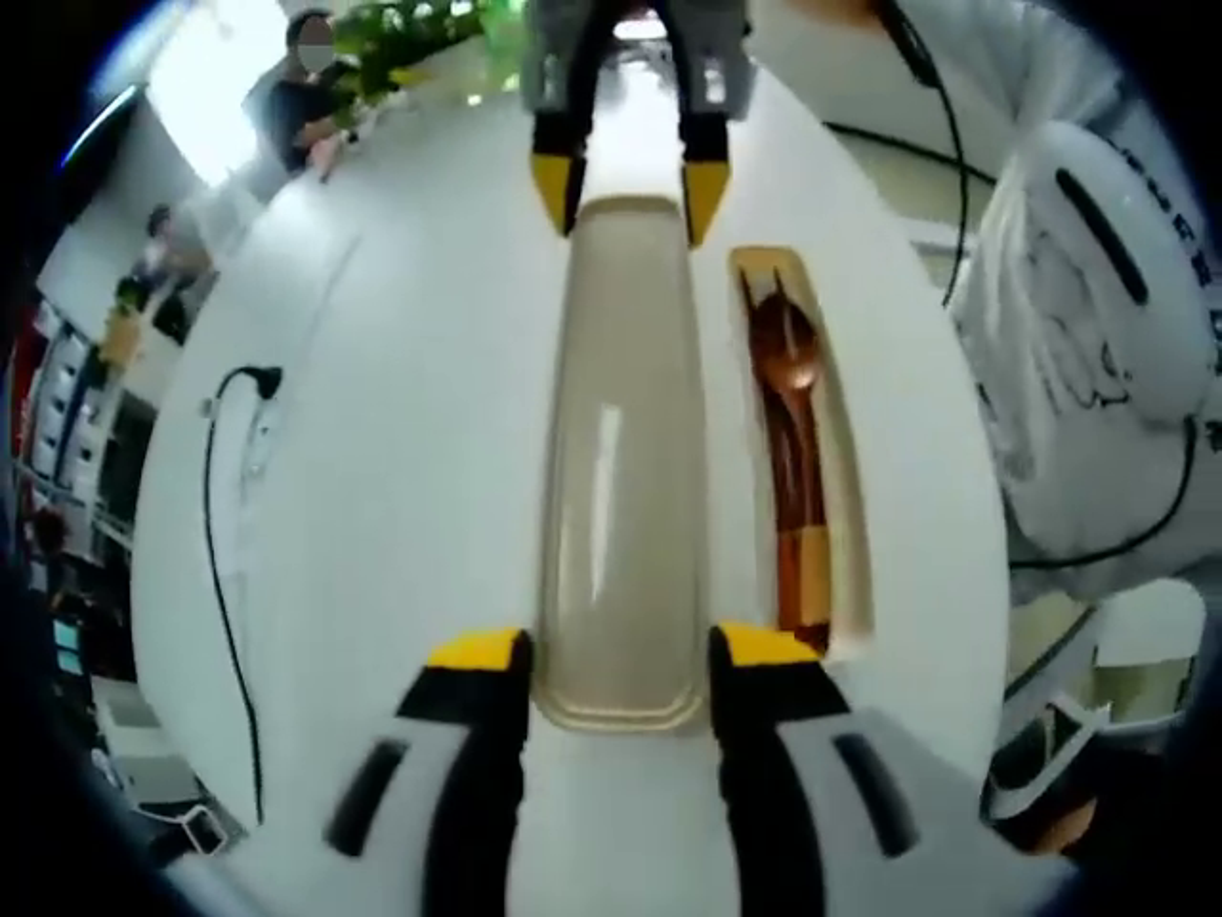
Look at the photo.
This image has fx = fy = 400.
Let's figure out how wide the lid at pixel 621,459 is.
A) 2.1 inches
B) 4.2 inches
A) 2.1 inches
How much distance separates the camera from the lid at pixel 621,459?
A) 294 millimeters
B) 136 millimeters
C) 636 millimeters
B) 136 millimeters
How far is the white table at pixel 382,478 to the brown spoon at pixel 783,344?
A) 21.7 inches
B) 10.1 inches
B) 10.1 inches
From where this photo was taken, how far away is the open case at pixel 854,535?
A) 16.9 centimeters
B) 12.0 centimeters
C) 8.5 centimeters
A) 16.9 centimeters
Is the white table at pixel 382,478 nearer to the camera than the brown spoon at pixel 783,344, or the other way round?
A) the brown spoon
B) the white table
A) the brown spoon
